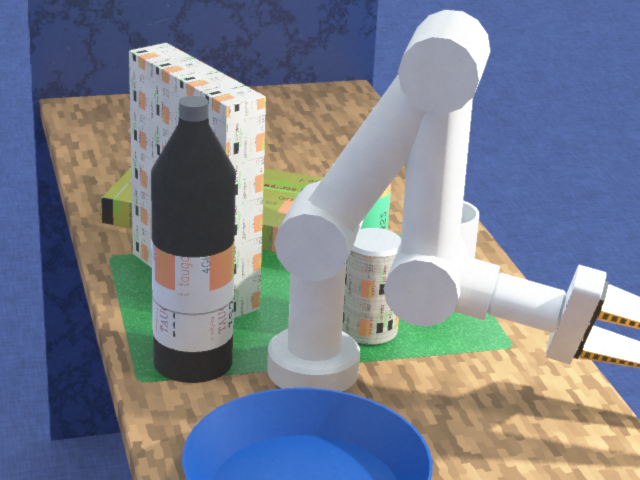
Relative to the camera, pixel 492,448 sits at a depth of 1.47 m.
The bottle @ 193,250 is at a depth of 1.48 m.
From where the picture was taken, the can @ 368,288 is about 1.60 m away.
Along the optical axis, pixel 52,477 is offset behind pixel 547,299 by 0.99 m.
Of pixel 577,81 and pixel 158,417, the camera is closer to pixel 158,417.
Pixel 254,376 appears at a camera distance of 1.57 m.
